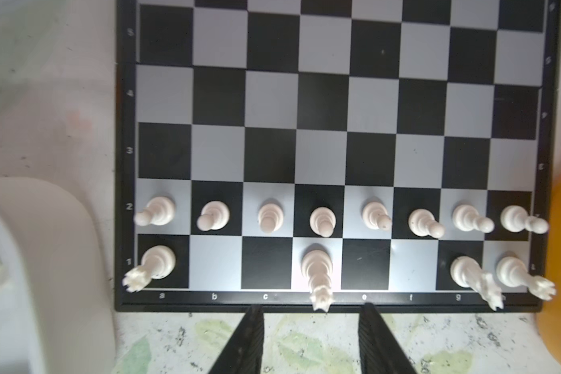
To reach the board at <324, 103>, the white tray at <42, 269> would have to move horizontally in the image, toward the right.
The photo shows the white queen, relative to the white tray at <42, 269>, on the right.
